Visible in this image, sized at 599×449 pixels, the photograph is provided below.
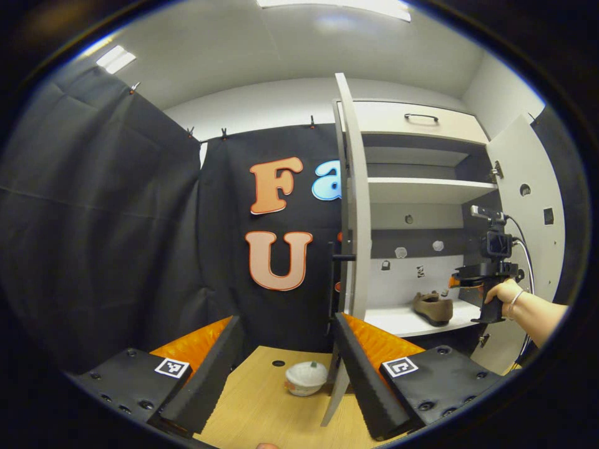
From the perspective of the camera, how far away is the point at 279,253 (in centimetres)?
89.5

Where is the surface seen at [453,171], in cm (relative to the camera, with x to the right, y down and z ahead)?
(62.4, -24.4, 60.1)

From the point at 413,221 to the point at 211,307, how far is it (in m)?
1.062

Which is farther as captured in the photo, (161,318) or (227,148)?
(227,148)

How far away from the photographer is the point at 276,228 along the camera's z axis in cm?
91.0

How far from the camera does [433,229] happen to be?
0.654 metres

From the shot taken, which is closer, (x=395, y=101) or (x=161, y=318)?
(x=395, y=101)

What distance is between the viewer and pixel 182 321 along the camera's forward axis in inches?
29.73

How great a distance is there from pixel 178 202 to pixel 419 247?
3.621ft

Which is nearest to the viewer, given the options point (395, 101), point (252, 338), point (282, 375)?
point (395, 101)

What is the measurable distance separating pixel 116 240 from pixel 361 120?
3.398 feet

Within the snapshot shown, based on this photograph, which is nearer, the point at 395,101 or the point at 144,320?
the point at 395,101

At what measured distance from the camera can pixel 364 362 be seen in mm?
72

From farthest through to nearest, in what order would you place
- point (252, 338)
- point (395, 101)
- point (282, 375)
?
point (252, 338) → point (282, 375) → point (395, 101)

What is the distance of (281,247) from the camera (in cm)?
89.5

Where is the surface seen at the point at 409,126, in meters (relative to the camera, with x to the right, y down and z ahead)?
(0.303, -0.302, 0.422)

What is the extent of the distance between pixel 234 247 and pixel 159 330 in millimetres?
642

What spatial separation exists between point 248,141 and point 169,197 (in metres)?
0.534

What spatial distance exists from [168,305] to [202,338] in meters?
0.925

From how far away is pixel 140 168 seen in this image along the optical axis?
718 mm

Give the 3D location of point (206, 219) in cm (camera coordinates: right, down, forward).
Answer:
(-47.6, -2.9, 94.8)

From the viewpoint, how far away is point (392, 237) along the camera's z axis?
686 mm

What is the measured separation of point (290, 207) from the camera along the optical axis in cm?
91.0
